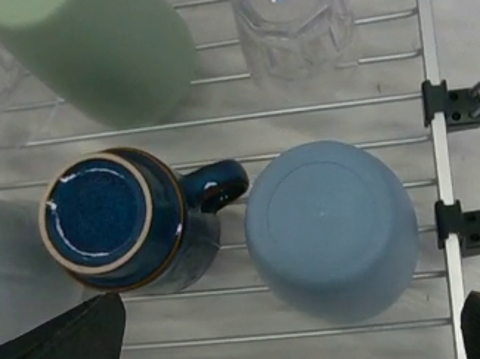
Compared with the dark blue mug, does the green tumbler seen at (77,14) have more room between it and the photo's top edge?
no
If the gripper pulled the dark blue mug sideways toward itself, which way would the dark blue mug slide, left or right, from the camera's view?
right
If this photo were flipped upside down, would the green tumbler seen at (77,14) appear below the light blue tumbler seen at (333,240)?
yes
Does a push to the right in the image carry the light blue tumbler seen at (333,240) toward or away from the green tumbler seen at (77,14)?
away from
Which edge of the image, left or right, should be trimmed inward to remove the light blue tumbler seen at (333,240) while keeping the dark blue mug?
right
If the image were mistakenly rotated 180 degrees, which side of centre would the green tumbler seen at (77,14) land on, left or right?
right
